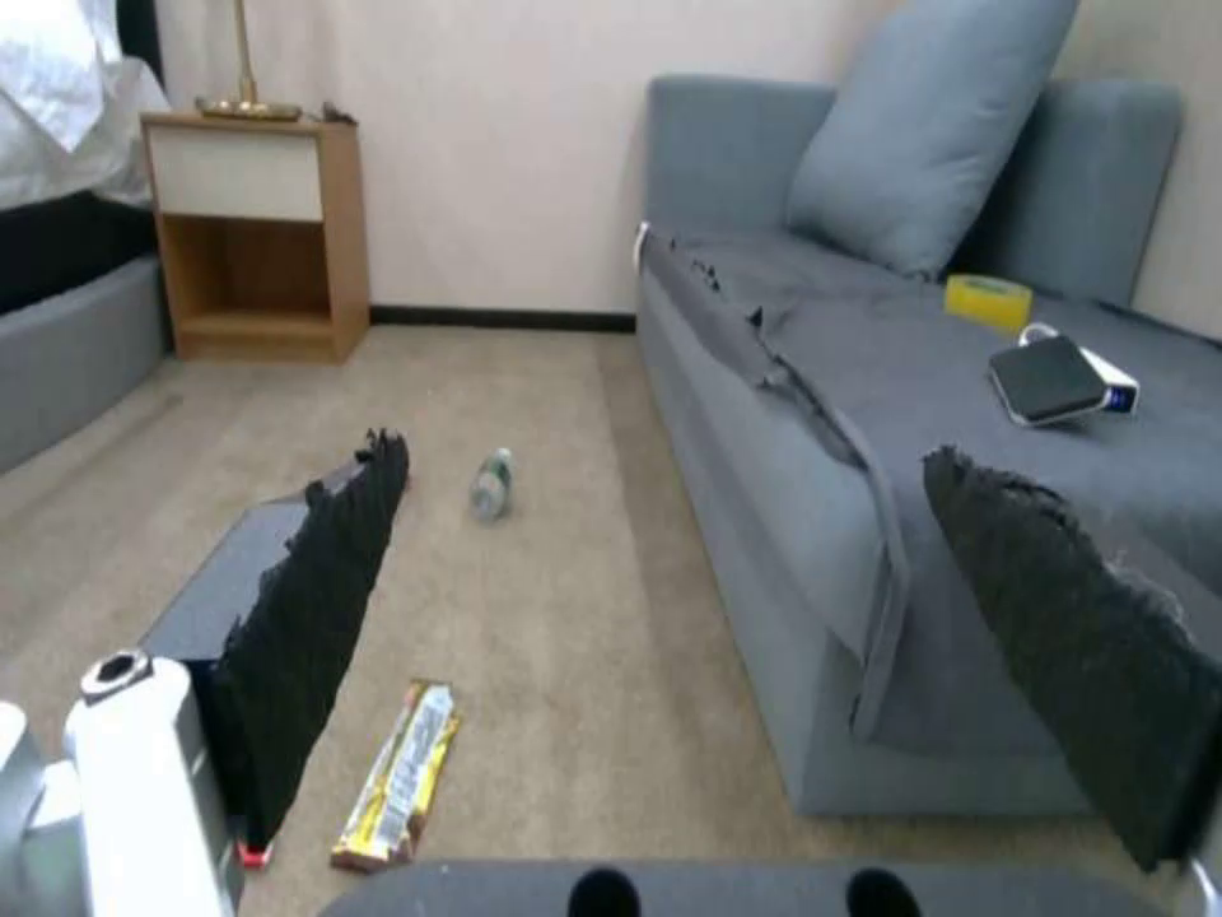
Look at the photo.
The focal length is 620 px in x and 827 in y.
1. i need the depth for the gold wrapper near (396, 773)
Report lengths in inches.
25.0 in
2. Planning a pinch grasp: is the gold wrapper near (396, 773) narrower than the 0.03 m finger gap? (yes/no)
No
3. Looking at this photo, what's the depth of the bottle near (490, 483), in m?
1.052 m
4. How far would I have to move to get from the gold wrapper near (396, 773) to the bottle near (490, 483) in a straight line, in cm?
46.8 cm
